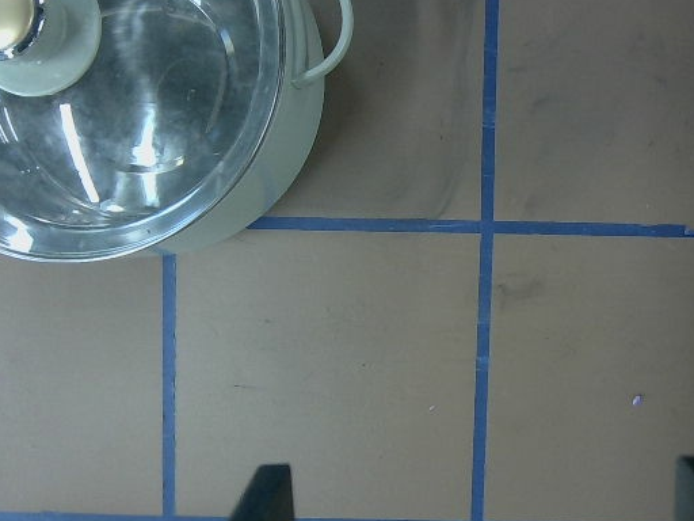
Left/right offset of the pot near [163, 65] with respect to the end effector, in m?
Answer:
0.183 m to the left.
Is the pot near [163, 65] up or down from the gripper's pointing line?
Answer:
Up.
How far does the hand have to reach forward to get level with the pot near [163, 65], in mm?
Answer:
251 mm.
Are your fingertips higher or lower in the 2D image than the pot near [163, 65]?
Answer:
Lower.
